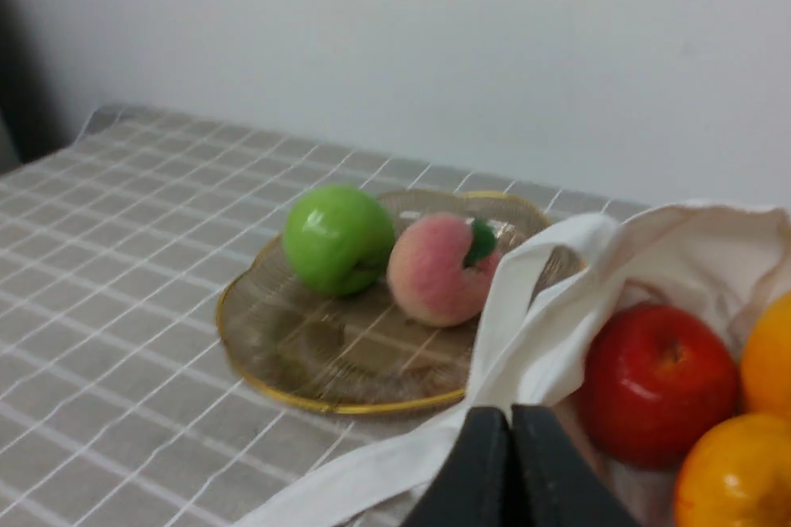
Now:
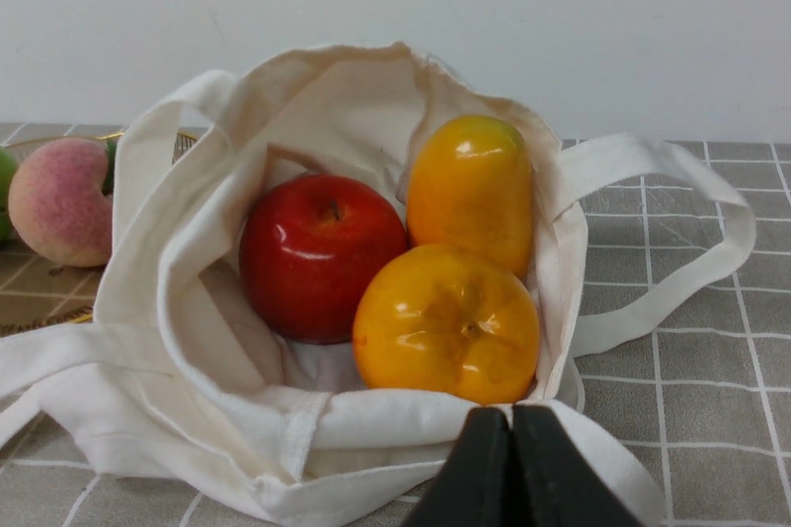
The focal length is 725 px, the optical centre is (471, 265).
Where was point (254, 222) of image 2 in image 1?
[599, 346]
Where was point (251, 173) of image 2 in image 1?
[608, 305]
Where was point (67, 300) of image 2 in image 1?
[418, 354]
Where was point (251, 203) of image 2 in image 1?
[600, 330]
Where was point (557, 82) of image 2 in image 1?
out of view
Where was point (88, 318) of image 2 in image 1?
[436, 377]
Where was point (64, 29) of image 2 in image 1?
[436, 90]
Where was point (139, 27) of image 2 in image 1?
[497, 96]
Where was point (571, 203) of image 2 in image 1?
out of view
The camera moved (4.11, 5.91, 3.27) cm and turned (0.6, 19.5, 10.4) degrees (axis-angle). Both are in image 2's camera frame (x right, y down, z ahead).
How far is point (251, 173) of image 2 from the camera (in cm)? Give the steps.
Same point in image 1: (608, 305)
Lens distortion: small
With the camera's turn undone = (608, 305) rotated by (-0.6, -19.5, -10.4) degrees = (366, 310)
Shift in y = 310 - 173 = 137 px
Pixels from centre = 310 - 265 = 45 px
Depth = (focal length * move down - pixels from centre * move ahead) / shift = (725 * 5.91 - 45 * 3.27) / 137 = (4284.75 - 147.15) / 137 = 4137.6 / 137 = 30.2 cm
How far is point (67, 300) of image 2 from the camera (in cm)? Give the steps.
Same point in image 1: (418, 354)
Lens distortion: small
With the camera's turn undone = (418, 354) rotated by (-0.6, -19.5, -10.4) degrees = (174, 402)
Shift in x = 174 - 67 = 107 px
Pixels from centre = 174 - 471 = -297 px
Depth = (focal length * move right - pixels from centre * move ahead) / shift = (725 * 4.11 - (-297) * 3.27) / 107 = (2979.75 - (-971.19)) / 107 = 3950.94 / 107 = 36.9 cm
